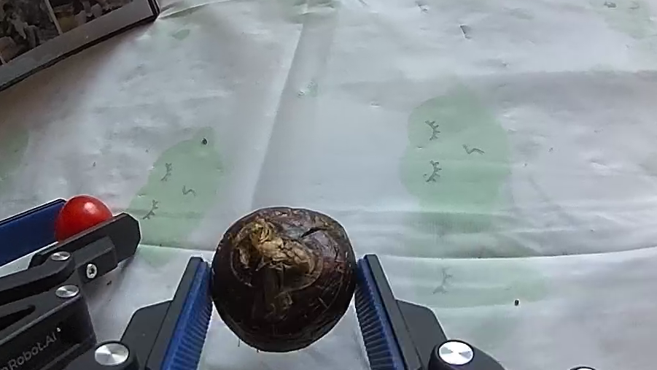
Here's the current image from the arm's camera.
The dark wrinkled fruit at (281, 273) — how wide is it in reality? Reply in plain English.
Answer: A grasp on the dark wrinkled fruit at (281, 273) requires a jaw opening of about 3.8 centimetres.
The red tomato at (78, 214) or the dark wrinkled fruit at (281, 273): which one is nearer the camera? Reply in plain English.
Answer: Between the red tomato at (78, 214) and the dark wrinkled fruit at (281, 273), the one closer to the camera is the dark wrinkled fruit.
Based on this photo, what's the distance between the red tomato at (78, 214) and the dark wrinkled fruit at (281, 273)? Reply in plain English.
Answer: The direct distance between the red tomato at (78, 214) and the dark wrinkled fruit at (281, 273) works out to 11.0 centimetres.
